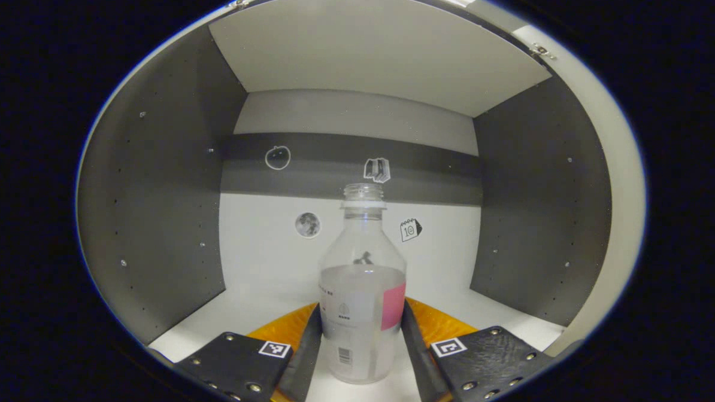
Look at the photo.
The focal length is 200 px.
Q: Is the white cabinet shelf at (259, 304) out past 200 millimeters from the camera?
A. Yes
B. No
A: A
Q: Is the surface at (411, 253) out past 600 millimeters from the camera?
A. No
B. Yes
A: A
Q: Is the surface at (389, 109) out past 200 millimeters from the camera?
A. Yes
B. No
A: A
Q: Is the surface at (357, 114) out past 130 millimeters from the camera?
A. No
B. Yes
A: B
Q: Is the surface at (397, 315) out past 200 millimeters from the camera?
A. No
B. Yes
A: A
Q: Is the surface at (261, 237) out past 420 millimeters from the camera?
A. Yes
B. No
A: B
